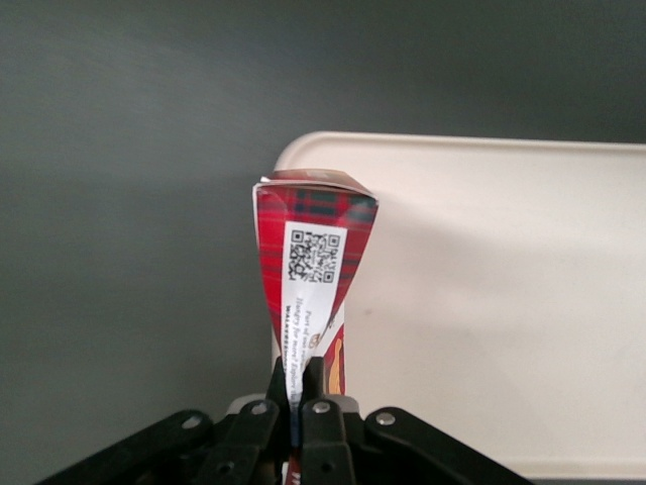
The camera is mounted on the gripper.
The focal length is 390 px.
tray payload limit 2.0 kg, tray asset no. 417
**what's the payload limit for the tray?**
The tray's payload limit is 2.0 kg.

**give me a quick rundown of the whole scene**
A black two-finger gripper reaches in from the bottom edge and is pinching a red tartan carton with a QR code on a white panel. A pale cream tray with rounded corners sits behind it and to the right. The surface around the tray is plain dark grey-green.

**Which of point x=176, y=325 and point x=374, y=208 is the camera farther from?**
point x=176, y=325

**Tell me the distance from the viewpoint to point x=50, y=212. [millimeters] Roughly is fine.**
277

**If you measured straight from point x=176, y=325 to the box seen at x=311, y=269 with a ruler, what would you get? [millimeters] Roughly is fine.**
206

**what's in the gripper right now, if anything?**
It's gripping a red tartan cardboard carton with a white QR code panel.

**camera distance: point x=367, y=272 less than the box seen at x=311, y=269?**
nope

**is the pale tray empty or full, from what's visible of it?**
looks empty

